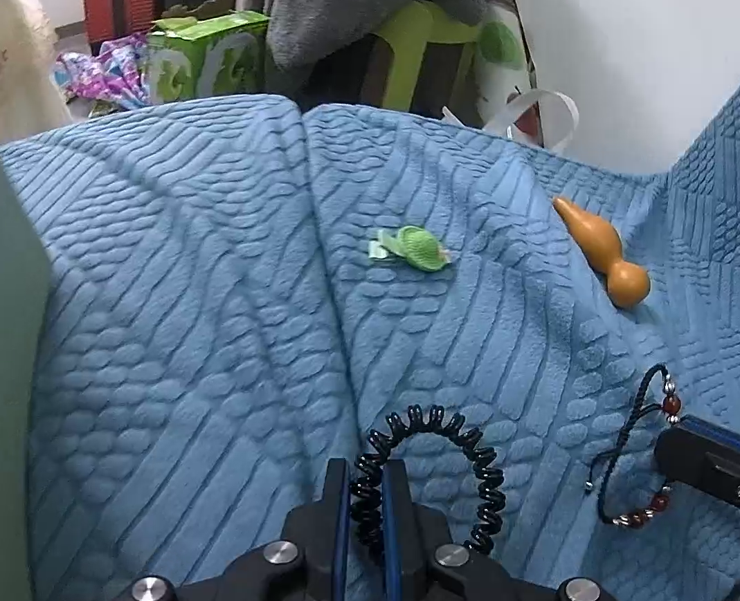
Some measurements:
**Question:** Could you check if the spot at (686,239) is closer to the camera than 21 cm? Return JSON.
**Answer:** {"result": false}

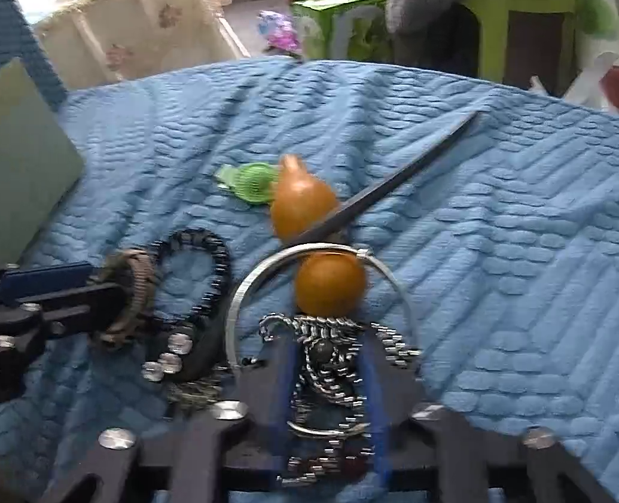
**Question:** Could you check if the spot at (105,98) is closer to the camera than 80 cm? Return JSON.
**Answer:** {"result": true}

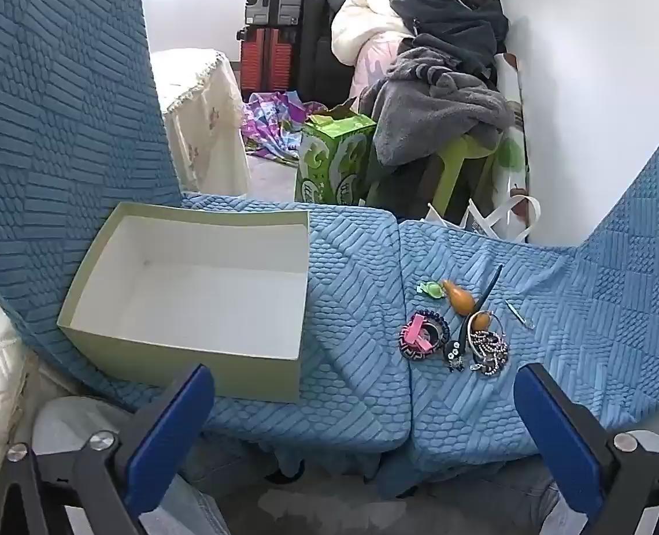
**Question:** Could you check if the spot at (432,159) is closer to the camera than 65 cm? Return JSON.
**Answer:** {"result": false}

